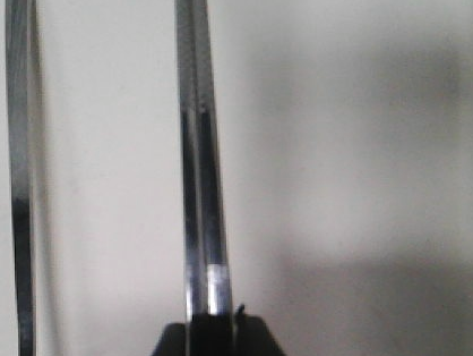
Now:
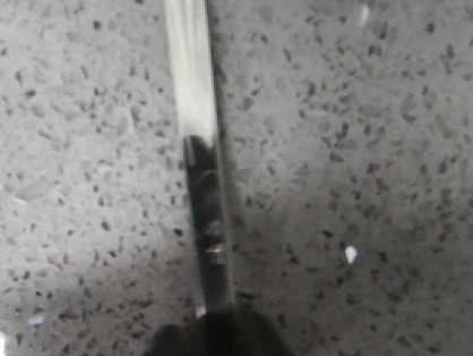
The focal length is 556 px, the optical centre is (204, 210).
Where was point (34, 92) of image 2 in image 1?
out of view
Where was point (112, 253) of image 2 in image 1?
out of view
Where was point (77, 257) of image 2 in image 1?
out of view
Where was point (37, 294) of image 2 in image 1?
out of view
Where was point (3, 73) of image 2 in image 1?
out of view
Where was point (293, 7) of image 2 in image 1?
out of view
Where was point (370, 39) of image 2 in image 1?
out of view
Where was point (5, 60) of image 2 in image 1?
out of view
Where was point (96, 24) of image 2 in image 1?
out of view
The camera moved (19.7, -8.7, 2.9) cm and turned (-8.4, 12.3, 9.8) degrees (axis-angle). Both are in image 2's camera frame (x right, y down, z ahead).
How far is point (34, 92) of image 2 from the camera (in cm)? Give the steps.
In image 1: out of view, so can't triangulate
Estimated depth ≈ 12.3 cm
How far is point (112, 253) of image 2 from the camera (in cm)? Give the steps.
In image 1: out of view, so can't triangulate
Estimated depth ≈ 12.5 cm
